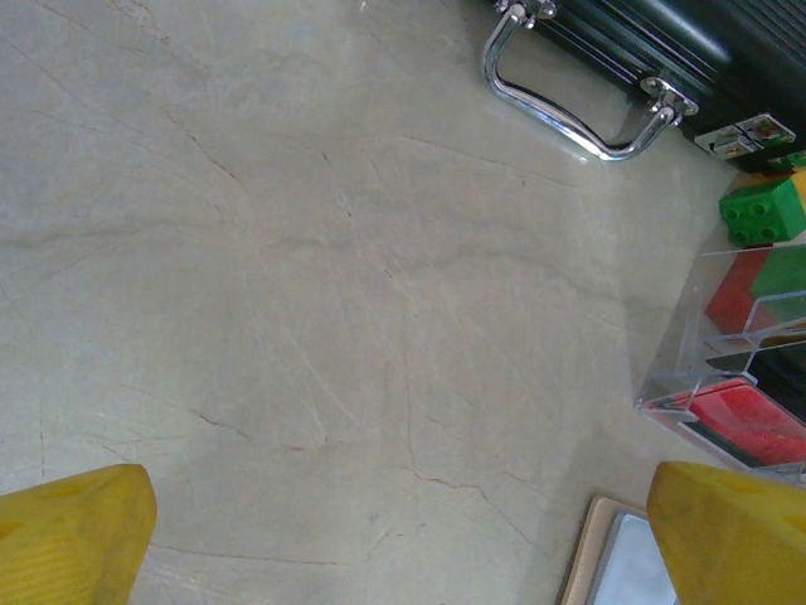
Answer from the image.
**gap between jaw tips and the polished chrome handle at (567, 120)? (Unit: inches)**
8.8 in

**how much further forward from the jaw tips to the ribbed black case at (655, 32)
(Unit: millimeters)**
182 mm

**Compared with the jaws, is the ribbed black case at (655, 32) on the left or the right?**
Right

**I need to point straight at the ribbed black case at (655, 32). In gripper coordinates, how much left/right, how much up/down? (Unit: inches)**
Right: 4.6 in, then up: 3.4 in

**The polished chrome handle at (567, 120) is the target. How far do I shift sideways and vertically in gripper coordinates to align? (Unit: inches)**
Right: 3.4 in, then up: 1.8 in

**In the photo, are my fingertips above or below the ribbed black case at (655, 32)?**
Below

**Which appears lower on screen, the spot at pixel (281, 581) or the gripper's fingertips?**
The spot at pixel (281, 581)

